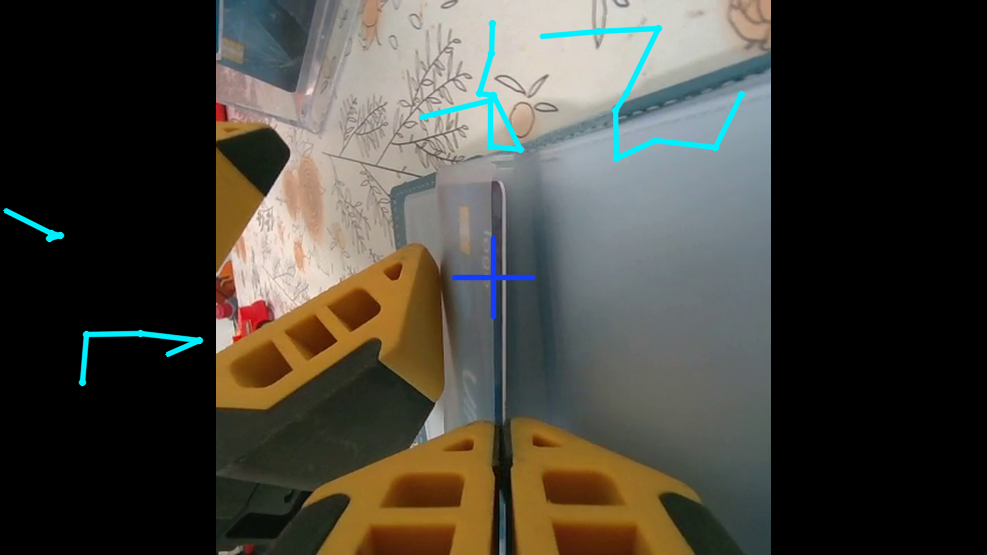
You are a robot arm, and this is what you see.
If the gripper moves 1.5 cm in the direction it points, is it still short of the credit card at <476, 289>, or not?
yes
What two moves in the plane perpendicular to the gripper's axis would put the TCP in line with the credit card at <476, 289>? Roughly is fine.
left 1 cm, up 2 cm
